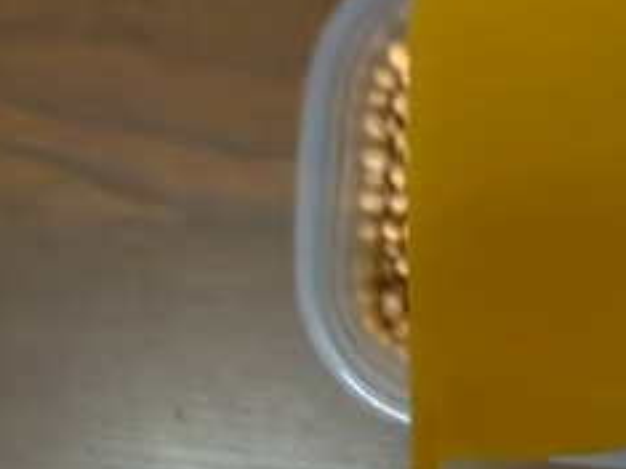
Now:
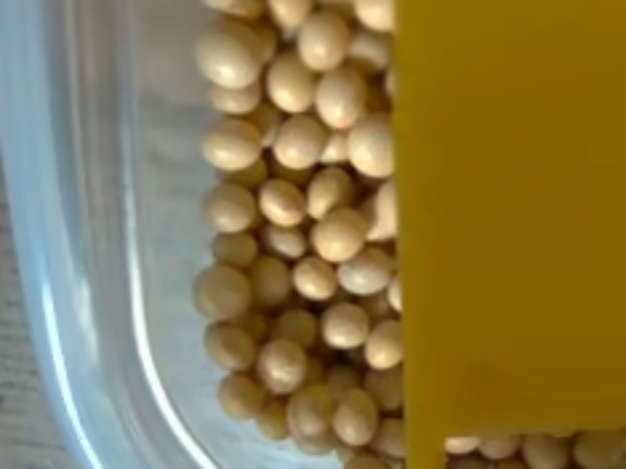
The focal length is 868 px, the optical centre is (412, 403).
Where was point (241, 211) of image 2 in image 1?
[371, 230]
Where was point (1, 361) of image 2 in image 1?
[182, 384]
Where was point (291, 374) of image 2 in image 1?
[393, 308]
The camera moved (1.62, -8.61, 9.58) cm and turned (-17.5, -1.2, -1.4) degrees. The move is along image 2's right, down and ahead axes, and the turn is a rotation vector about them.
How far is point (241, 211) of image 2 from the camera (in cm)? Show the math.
Match in image 1: (371, 230)
Lens distortion: small
Corrected for the turn = (371, 230) rotated by (17.5, 1.2, 1.4) degrees = (394, -74)
Disparity in y = -74 - 211 = -285 px
Pixels from centre = -74 - 403 = -477 px
Depth = (focal length · move down - pixels from centre · move ahead) / disparity = (868 · (-8.61) - (-477) · 9.58) / (-285) = (-7473.48 - (-4569.66)) / (-285) = -2903.82 / (-285) = 10.2 cm
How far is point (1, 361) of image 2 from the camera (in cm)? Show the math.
Match in image 1: (182, 384)
Lens distortion: small
Corrected for the turn = (182, 384) rotated by (17.5, 1.2, 1.4) degrees = (193, 103)
Disparity in y = 103 - 361 = -258 px
Pixels from centre = 103 - 403 = -300 px
Depth = (focal length · move down - pixels from centre · move ahead) / disparity = (868 · (-8.61) - (-300) · 9.58) / (-258) = (-7473.48 - (-2874)) / (-258) = -4599.48 / (-258) = 17.8 cm
